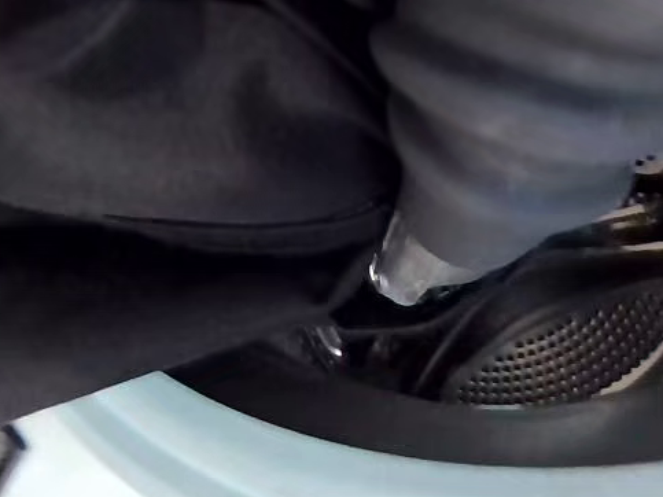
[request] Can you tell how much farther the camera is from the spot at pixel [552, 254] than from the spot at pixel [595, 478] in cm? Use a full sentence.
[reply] Measured from the camera, the spot at pixel [552, 254] sits behind the spot at pixel [595, 478] by 4.2 cm.
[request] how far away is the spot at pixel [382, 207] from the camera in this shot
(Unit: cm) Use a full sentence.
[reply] The distance between the lens and the spot at pixel [382, 207] is 7.9 cm.
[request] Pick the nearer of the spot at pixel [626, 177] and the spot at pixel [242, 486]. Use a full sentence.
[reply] Of the spot at pixel [626, 177] and the spot at pixel [242, 486], the one in front from the camera's view is the spot at pixel [626, 177].
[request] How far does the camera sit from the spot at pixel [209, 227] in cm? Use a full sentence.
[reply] The spot at pixel [209, 227] appears at a camera distance of 7.7 cm.
